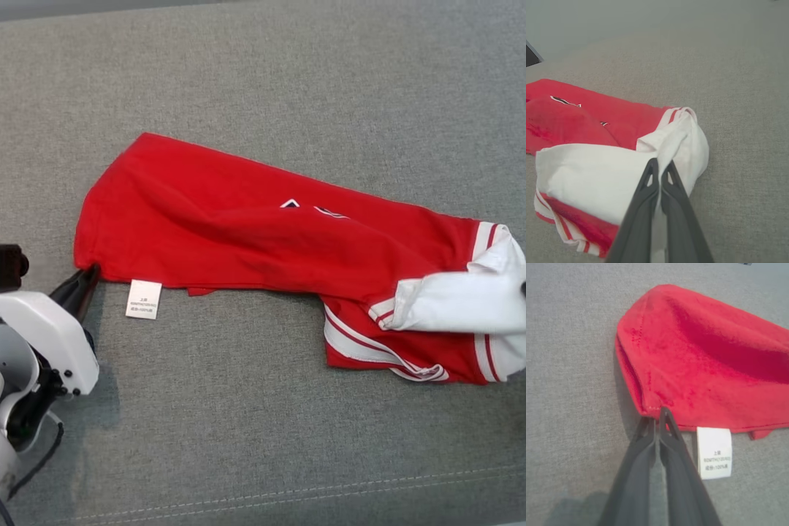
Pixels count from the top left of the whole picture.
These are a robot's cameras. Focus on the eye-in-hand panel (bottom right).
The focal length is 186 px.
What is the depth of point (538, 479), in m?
0.095
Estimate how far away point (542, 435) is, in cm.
10.4
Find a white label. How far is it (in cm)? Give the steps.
Position in the image: (714, 453)
Edges: (714, 428), (715, 478)
Size in the image = √((715 − 714)² + (478 − 428)²) = 50 px
Physical size ≈ 3.3 cm
Distance from the camera = focal length × physical size ÷ size in the image = 186 × 3.3 ÷ 50 = 12.3 cm
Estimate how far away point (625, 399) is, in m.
0.129
